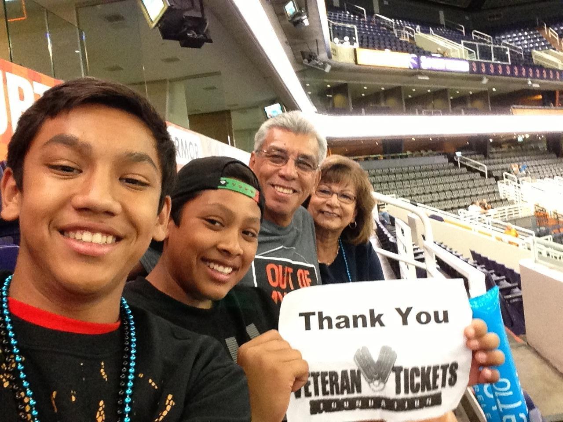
Prompt: Which of the older man with gray hair or the black baseball cap at (215,179) is the shorter distance from the camera?
Response: the black baseball cap

Prompt: If you measured from the camera, would the man's eyeglasses at (285,158) or the beaded necklace at (345,260) be closer?
Response: the man's eyeglasses

Prompt: ok so the woman's eyeglasses at (339,195) or the man's eyeglasses at (285,158), which is the big one
Response: the man's eyeglasses

